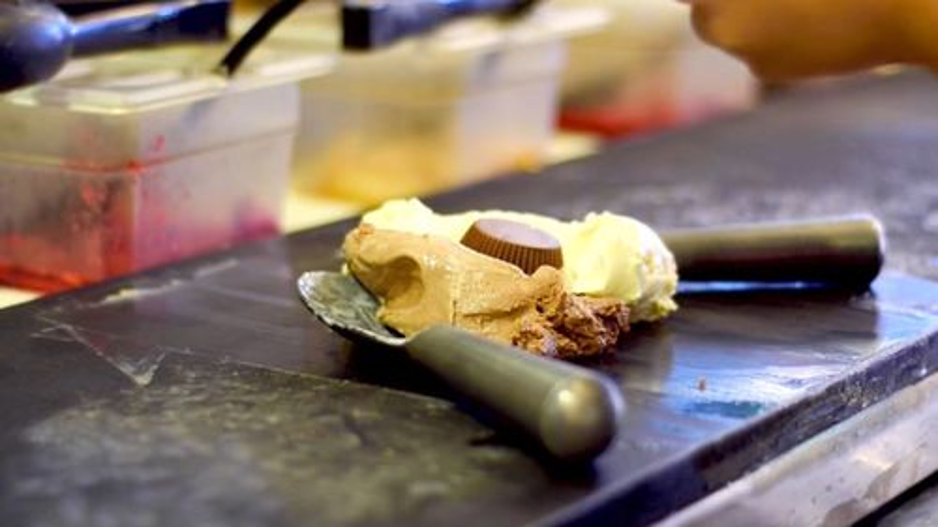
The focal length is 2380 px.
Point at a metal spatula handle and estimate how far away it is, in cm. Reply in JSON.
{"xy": [783, 252], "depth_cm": 114.5}
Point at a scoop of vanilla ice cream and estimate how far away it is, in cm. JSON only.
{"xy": [580, 240], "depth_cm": 109.2}
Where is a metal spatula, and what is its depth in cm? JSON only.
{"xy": [486, 370], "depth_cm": 93.7}
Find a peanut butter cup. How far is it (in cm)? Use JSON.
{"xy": [514, 244], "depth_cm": 106.2}
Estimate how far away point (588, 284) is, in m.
1.067
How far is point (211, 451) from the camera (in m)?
0.930
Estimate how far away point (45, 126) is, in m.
1.188
